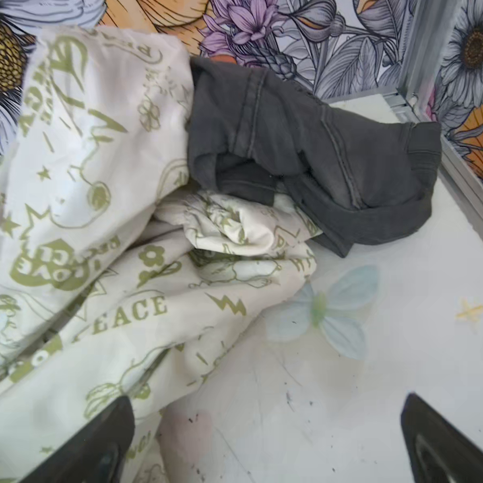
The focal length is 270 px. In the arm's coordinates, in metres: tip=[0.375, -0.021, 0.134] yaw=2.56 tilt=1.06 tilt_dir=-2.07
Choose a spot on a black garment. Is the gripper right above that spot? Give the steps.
Black garment: at (356, 168)
Going straight down, the gripper lands at: (288, 429)
Offset right in the image ~ 0.064 m
Offset up in the image ~ 0.147 m
Image right, in the arm's axes = (cos(yaw), sin(yaw)) = (cos(2.56), sin(2.56)) = (-0.836, 0.549)
Image up, in the arm's axes = (-sin(yaw), cos(yaw)) = (-0.549, -0.836)
Move = offset right * image right + offset up * image up = 0.064 * (-0.836, 0.549) + 0.147 * (-0.549, -0.836) = (-0.134, -0.088) m
Target = tip + move = (0.375, -0.021) + (-0.134, -0.088) = (0.241, -0.109) m
Length of the move = sqrt((-0.134)**2 + (-0.088)**2) = 0.160 m
Lined up (within 0.02 m)? 0.160 >= 0.02, so no
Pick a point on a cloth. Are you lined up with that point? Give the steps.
Cloth: at (98, 300)
Going straight down, the gripper lands at: (288, 429)
Offset right in the image ~ -0.096 m
Offset up in the image ~ 0.054 m
Image right, in the arm's axes = (cos(yaw), sin(yaw)) = (cos(2.56), sin(2.56)) = (-0.836, 0.549)
Image up, in the arm's axes = (-sin(yaw), cos(yaw)) = (-0.549, -0.836)
Move = offset right * image right + offset up * image up = -0.096 * (-0.836, 0.549) + 0.054 * (-0.549, -0.836) = (0.051, -0.098) m
Target = tip + move = (0.375, -0.021) + (0.051, -0.098) = (0.426, -0.119) m
Length of the move = sqrt(0.051**2 + (-0.098)**2) = 0.110 m
Lined up (within 0.02 m)? 0.110 >= 0.02, so no
